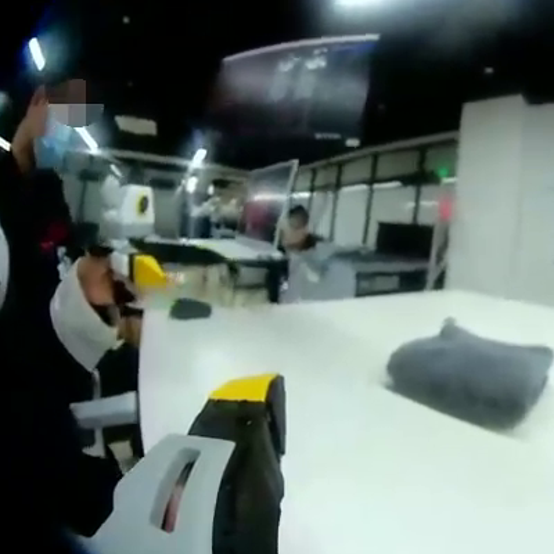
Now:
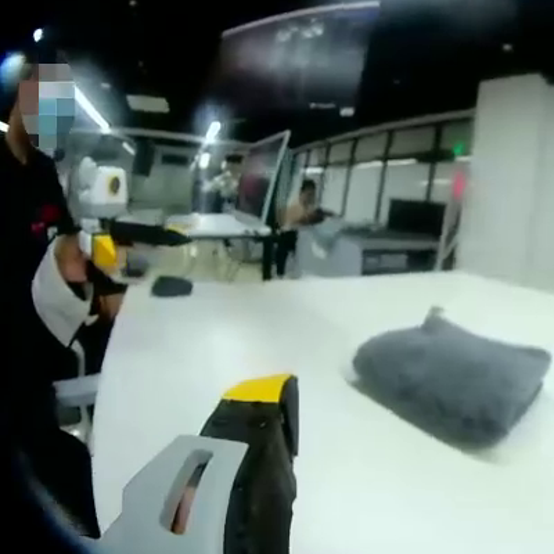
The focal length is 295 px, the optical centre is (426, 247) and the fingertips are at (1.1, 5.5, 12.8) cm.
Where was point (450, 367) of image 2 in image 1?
[471, 365]
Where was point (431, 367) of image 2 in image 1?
[455, 366]
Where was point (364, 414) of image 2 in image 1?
[401, 411]
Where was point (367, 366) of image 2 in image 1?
[399, 370]
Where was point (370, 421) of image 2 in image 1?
[406, 417]
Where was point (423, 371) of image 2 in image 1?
[449, 370]
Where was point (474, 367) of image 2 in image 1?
[491, 364]
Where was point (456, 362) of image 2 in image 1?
[475, 360]
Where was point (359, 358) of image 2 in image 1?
[392, 363]
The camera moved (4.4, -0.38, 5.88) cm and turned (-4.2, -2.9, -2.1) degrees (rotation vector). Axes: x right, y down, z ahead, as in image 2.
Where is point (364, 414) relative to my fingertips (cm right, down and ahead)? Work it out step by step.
In image 1: (401, 411)
Lens distortion: too large to triangulate
Depth ≈ 27.0 cm
Right of the camera ≈ -6.5 cm
Down from the camera ≈ 17.6 cm
From the fingertips = (right, down, depth) − fingertips = (-6.5, 17.6, 27.0) − (1.1, 5.5, 12.8) = (-7.6, 12.1, 14.2) cm
Between the fingers? no
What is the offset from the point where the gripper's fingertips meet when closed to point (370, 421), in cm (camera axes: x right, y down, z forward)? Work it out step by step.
In image 1: (406, 417)
Lens distortion: too large to triangulate
Depth ≈ 26.0 cm
Right of the camera ≈ -5.7 cm
Down from the camera ≈ 17.8 cm
From the fingertips = (right, down, depth) − fingertips = (-5.7, 17.8, 26.0) − (1.1, 5.5, 12.8) = (-6.8, 12.3, 13.2) cm
Between the fingers? no
